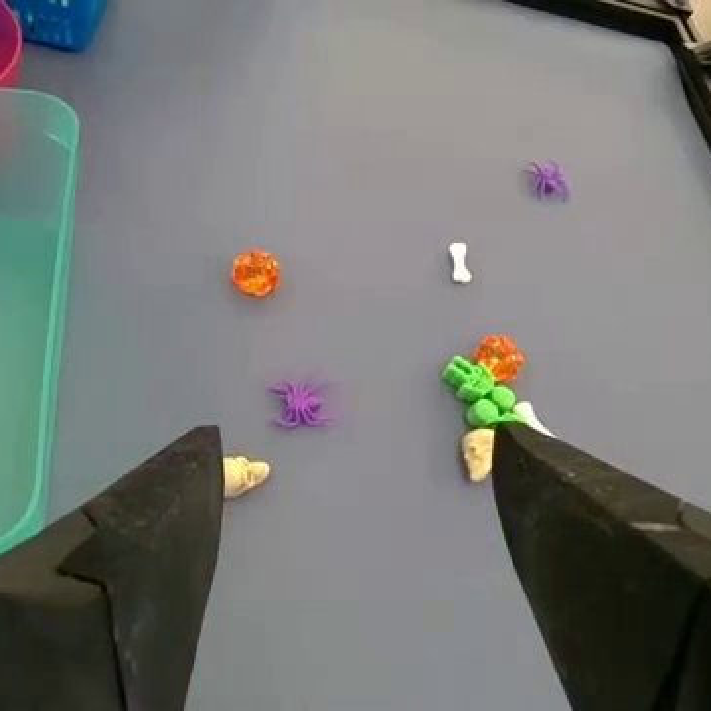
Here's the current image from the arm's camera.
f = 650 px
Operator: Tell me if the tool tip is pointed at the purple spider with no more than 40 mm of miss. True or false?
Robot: false
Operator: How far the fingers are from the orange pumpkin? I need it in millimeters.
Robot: approx. 212 mm
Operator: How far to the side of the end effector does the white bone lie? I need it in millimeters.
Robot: right: 78 mm
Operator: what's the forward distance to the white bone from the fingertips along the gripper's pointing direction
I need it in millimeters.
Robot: approx. 249 mm
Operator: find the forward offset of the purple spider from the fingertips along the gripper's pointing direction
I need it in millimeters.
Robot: approx. 160 mm
